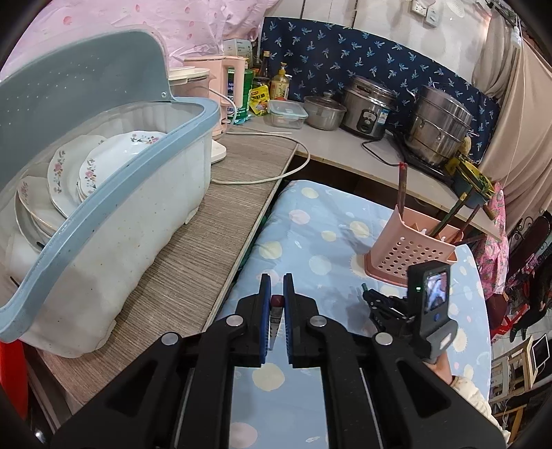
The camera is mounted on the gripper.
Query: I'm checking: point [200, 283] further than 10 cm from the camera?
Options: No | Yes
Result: Yes
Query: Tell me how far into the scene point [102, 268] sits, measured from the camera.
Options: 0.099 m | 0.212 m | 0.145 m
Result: 0.145 m
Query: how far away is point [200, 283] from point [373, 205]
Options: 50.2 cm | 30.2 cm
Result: 50.2 cm
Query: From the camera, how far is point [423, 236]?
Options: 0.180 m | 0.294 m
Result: 0.294 m
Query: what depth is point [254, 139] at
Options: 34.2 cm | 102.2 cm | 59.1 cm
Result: 59.1 cm
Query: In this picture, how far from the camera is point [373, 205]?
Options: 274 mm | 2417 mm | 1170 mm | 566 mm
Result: 566 mm
